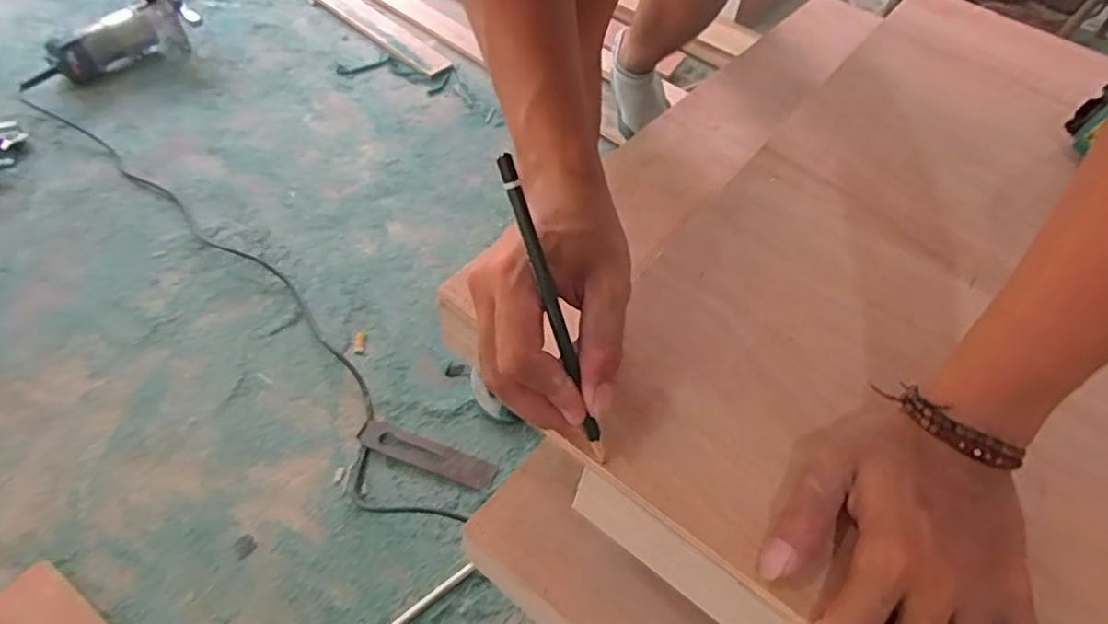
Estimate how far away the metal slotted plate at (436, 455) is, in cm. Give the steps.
Opposite edges: (360, 430), (492, 481)
Physical size across the line of sight ≈ 17.7 cm
Size in pixels = √((492 − 360)² + (481 − 430)²) = 142 px
Focal length ≈ 640 px
Depth = focal length × physical size / size in pixels = 640 × 17.7 / 142 = 79.8 cm
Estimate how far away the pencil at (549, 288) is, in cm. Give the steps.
Opposite edges: (502, 153), (602, 462)
Physical size across the line of sight ≈ 15.3 cm
Size in pixels = √((602 − 502)² + (462 − 153)²) = 325 px
Depth = focal length × physical size / size in pixels = 640 × 15.3 / 325 = 30.1 cm
